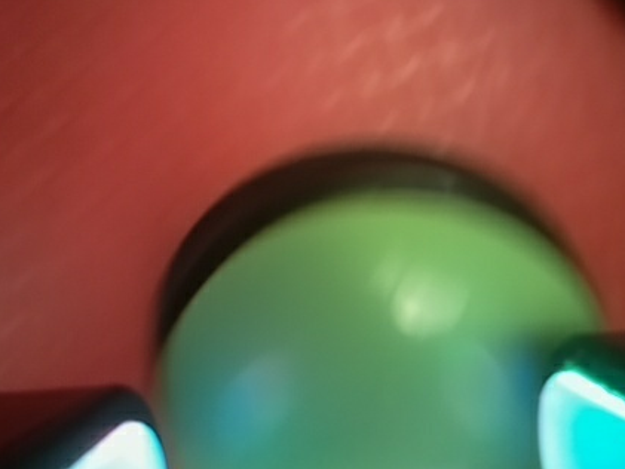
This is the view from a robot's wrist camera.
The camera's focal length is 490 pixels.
The distance from the camera to the dome at (376, 367) comes out to 3 inches.
The depth of the spot at (466, 313) is 3 inches.
Out of the spot at (444, 88) and the spot at (308, 232), closest to the camera is the spot at (308, 232).
The range from the camera to the spot at (109, 351) is 4 inches.
The z-distance from the camera to the spot at (422, 316) is 3 inches.
Straight-line distance, the spot at (308, 232) to the spot at (422, 316): 1 inch.
